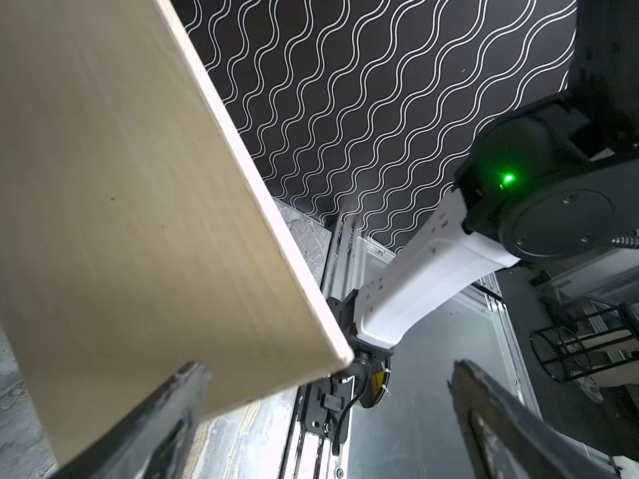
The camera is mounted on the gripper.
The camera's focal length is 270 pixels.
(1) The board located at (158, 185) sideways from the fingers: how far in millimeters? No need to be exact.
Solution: For the board: 89 mm left.
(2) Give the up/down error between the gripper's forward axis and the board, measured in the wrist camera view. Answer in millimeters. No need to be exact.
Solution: The board is 43 mm up.
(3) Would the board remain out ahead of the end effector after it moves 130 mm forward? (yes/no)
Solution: No
